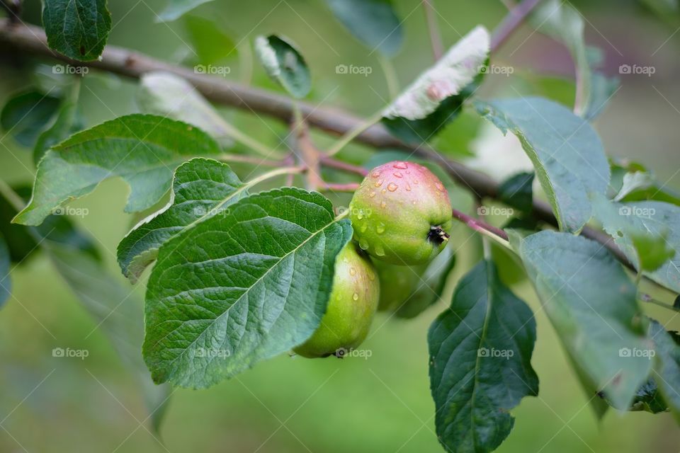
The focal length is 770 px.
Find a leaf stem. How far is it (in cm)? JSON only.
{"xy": [354, 133], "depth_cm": 31.6}
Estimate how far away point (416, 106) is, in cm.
29.2
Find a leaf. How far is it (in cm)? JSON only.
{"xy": [115, 157], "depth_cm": 27.6}
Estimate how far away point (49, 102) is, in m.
0.35
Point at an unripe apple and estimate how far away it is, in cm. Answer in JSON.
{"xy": [346, 306], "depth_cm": 23.9}
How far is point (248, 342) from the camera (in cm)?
22.5
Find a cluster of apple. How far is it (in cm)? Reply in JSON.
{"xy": [382, 251], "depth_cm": 24.2}
